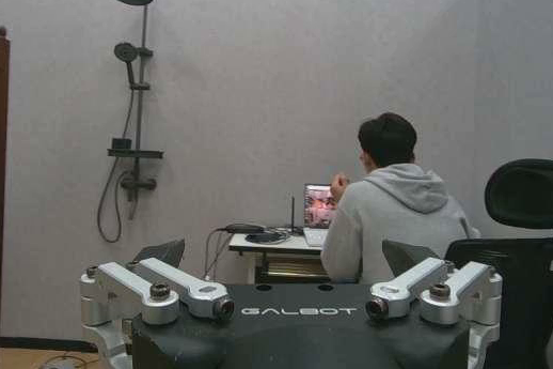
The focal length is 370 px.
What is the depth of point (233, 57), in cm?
197.8
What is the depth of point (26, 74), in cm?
199.7
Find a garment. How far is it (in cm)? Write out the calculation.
Pixel: (400, 202)
Opposite edges: (322, 260), (446, 192)
Apparent size = √((446 - 322)² + (260 - 192)²) = 141 px
True size ≈ 42.9 cm
Distance = focal length × true size / apparent size = 370 × 42.9 / 141 = 112.6 cm
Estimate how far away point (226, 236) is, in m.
1.943
